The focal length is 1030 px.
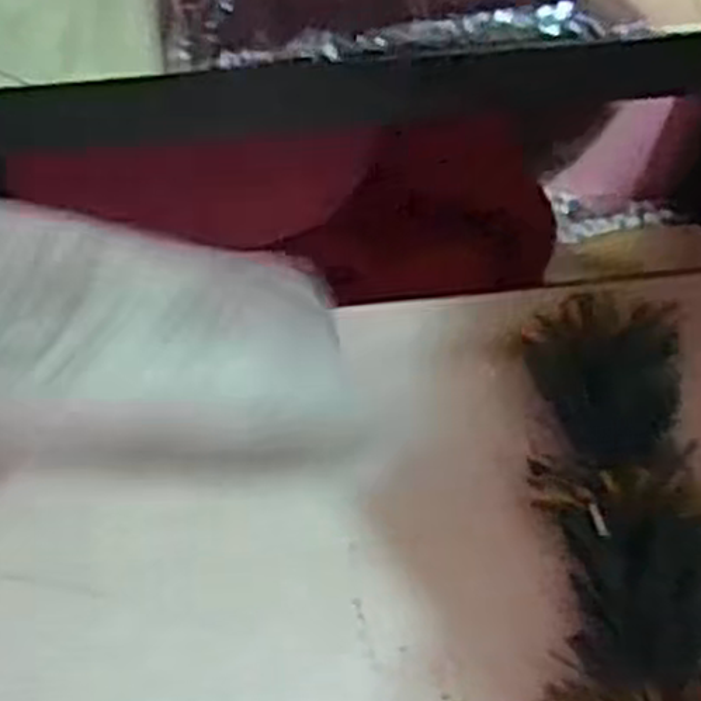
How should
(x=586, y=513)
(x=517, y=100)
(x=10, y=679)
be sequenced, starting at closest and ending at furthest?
(x=10, y=679), (x=586, y=513), (x=517, y=100)

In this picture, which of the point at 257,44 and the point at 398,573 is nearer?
the point at 257,44

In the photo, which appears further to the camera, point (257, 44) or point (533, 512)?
point (533, 512)

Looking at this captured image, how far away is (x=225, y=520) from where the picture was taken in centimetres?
64.3

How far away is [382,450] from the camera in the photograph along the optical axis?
2.307 feet

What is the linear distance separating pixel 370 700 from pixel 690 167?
36.47 inches

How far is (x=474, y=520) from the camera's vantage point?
2.235 feet

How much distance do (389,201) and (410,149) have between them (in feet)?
0.179

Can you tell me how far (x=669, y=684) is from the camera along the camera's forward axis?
0.592 meters

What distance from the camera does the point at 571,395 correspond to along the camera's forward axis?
2.282 feet

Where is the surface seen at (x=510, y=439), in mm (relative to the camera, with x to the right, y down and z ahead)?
(102, 60, 698)

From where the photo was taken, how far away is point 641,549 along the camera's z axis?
0.635m

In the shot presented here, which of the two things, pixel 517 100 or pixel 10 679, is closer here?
pixel 10 679

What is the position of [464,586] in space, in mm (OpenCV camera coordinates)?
(71, 152, 666)

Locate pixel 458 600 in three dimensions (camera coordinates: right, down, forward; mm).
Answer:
(67, 160, 662)

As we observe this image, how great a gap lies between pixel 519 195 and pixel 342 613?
643mm

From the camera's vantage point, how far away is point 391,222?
1.077m

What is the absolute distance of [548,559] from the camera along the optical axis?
2.159 ft

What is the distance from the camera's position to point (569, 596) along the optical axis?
2.113 ft

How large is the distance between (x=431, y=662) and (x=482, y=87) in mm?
627

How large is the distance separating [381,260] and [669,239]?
399mm

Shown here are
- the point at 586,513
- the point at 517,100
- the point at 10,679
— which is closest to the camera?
the point at 10,679

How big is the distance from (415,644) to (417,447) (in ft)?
0.436
